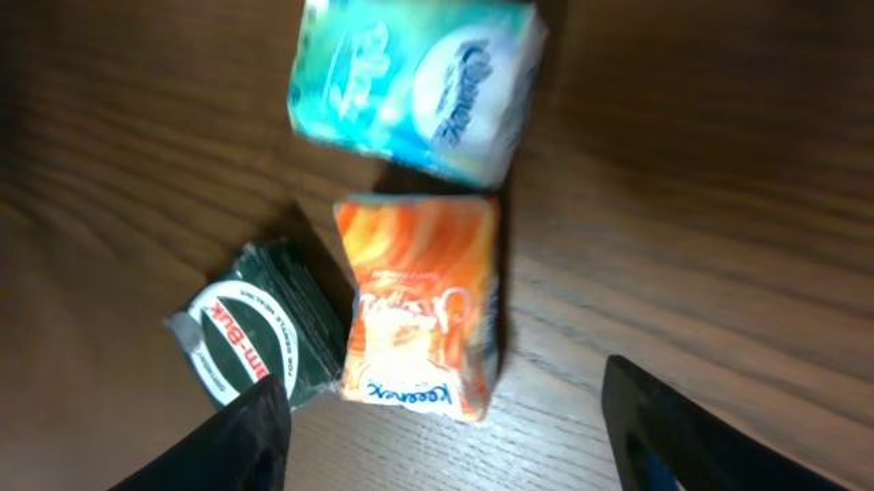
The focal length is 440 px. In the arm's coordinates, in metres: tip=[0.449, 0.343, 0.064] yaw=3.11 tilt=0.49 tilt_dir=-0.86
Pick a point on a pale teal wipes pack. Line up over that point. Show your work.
Pale teal wipes pack: pixel (414, 72)
Spot straight below the gripper: (485, 342)
Gap right in the image ≈ -0.018 m
Gap up in the image ≈ 0.081 m
Image right, in the arm's axes = (cos(yaw), sin(yaw)) = (cos(3.11), sin(3.11)) = (-1.000, 0.032)
Image up, in the arm's axes = (-sin(yaw), cos(yaw)) = (-0.032, -1.000)
Move = gap right * image right + gap up * image up = -0.018 * (-1.000, 0.032) + 0.081 * (-0.032, -1.000) = (0.015, -0.082) m
Goal = tip + move = (0.449, 0.343) + (0.015, -0.082) = (0.464, 0.261) m
Length of the move = sqrt(0.015^2 + (-0.082)^2) = 0.083 m
Already lined up (within 0.02 m)? 0.083 >= 0.02, so no
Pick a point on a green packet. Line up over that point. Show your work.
Green packet: pixel (256, 328)
Spot straight below the gripper: (485, 342)
Gap right in the image ≈ -0.089 m
Gap up in the image ≈ -0.003 m
Image right, in the arm's axes = (cos(yaw), sin(yaw)) = (cos(3.11), sin(3.11)) = (-1.000, 0.032)
Image up, in the arm's axes = (-sin(yaw), cos(yaw)) = (-0.032, -1.000)
Move = gap right * image right + gap up * image up = -0.089 * (-1.000, 0.032) + (-0.003) * (-0.032, -1.000) = (0.089, 0.000) m
Goal = tip + move = (0.449, 0.343) + (0.089, 0.000) = (0.538, 0.343) m
Length of the move = sqrt(0.089^2 + 0.000^2) = 0.089 m
Already lined up (within 0.02 m)? 0.089 >= 0.02, so no
